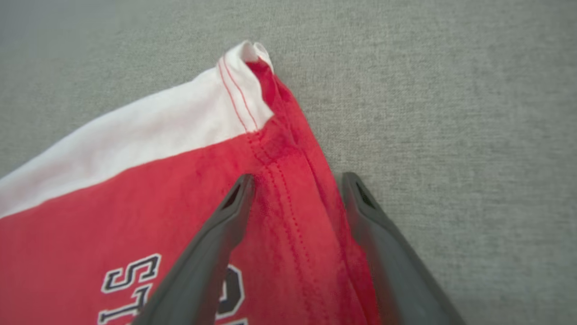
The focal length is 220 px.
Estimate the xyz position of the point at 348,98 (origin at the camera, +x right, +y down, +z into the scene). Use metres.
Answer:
(0.029, -0.030, 0.106)

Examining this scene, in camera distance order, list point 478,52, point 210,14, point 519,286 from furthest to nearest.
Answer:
1. point 210,14
2. point 478,52
3. point 519,286

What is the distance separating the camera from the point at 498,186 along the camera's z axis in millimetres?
83

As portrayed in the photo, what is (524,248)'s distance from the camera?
0.076 meters

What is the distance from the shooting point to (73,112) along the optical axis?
0.149m

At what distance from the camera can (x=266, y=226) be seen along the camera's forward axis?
0.304ft

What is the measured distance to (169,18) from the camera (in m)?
0.158

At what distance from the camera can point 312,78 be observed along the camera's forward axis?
0.114 meters

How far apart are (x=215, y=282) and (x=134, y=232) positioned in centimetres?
6.4

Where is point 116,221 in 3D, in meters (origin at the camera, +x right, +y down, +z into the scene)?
(-0.085, 0.030, 0.108)

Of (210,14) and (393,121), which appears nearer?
(393,121)

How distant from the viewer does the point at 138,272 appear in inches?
3.76

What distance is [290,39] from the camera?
12.5cm

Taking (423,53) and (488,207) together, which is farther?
(423,53)

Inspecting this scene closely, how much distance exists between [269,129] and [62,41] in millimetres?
230

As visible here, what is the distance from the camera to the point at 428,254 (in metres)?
0.083

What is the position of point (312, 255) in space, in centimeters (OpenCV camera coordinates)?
(0.9, 3.6, 8.5)

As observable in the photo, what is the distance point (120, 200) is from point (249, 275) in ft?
0.261

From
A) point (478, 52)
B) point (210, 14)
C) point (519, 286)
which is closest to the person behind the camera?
point (519, 286)

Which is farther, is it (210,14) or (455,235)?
(210,14)

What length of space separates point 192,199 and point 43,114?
6.24 inches

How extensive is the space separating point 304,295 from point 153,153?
101mm

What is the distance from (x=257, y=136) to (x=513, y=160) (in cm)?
10.5
